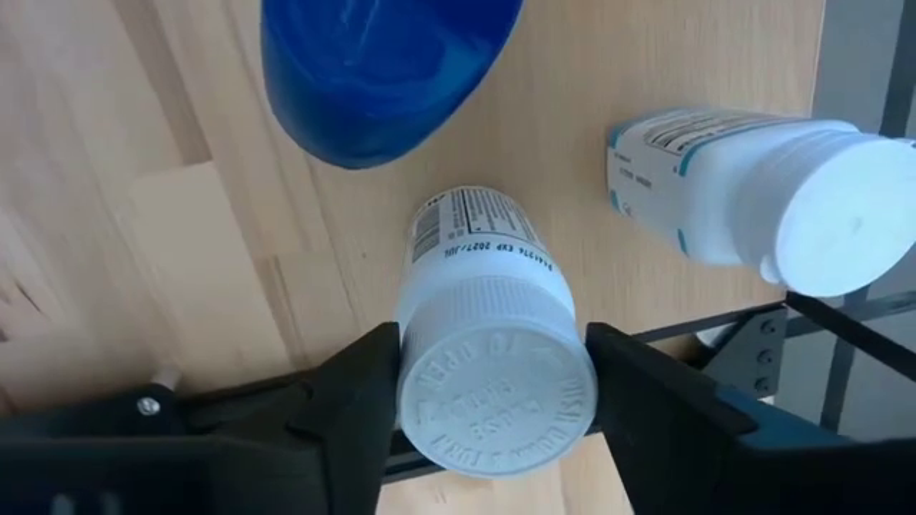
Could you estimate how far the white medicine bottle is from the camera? 108 mm.
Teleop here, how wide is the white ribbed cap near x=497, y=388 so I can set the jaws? 40 mm.
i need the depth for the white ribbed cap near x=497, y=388 98 mm.
